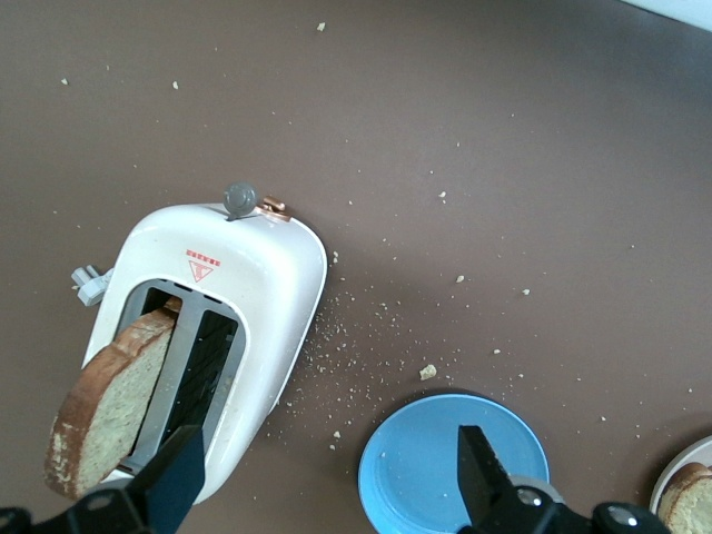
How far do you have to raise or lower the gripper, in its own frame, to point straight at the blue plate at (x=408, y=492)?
About 0.208 m down.
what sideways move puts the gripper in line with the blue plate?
0.064 m to the right or so.
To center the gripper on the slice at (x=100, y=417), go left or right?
Hmm, left.
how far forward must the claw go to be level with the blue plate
It's 0.293 m.
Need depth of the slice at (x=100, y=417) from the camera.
0.244 m or so.
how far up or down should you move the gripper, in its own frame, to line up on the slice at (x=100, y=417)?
Shift 0.028 m down.
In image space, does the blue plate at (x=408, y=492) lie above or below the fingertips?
The blue plate at (x=408, y=492) appears below the fingertips in the picture.
